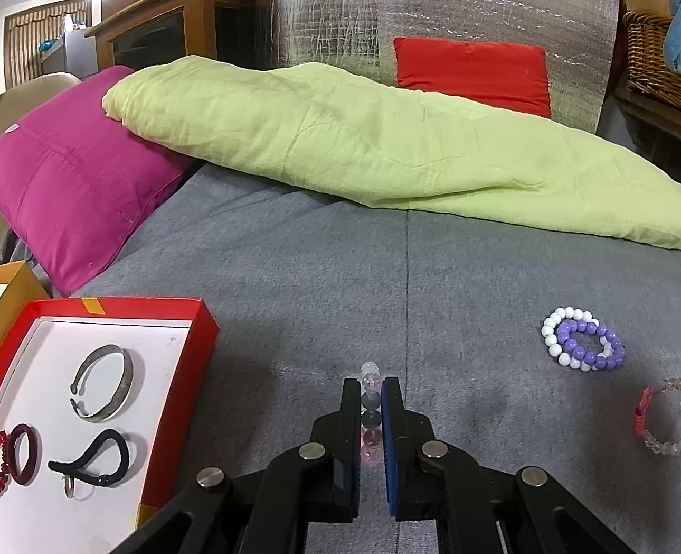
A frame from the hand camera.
Prompt: closest to cam between the red box located at <176, 407> and the folded green quilt located at <393, 153>?
Response: The red box

Prompt: I'm trying to figure out if the red cushion located at <472, 74> or the grey bedcover located at <472, 280> is closer to the camera. Which?
Response: The grey bedcover

Prompt: How far away does pixel <443, 66> sit from the point where this was shot?
Response: 26.2 inches

Prompt: Do you think pixel <422, 152> or pixel <466, 110> is closer to the camera?
Response: Pixel <422, 152>

Prompt: How do pixel <133, 417> and pixel <546, 322> compare, which is closer to the camera?
Response: Pixel <133, 417>

